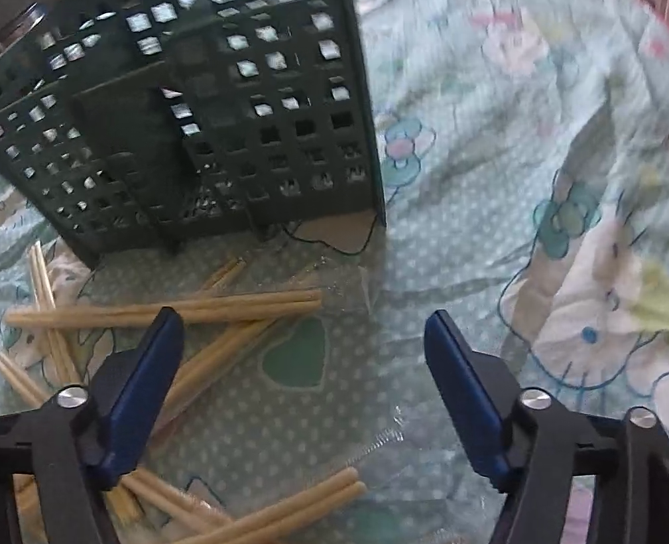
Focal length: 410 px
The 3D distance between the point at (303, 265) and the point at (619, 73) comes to 0.239m.
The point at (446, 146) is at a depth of 0.196m.
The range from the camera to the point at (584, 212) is 0.159m.
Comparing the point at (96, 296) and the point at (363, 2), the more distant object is the point at (363, 2).
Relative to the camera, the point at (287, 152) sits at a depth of 0.153m.
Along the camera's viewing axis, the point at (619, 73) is 0.197m out.
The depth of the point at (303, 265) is 0.177m.
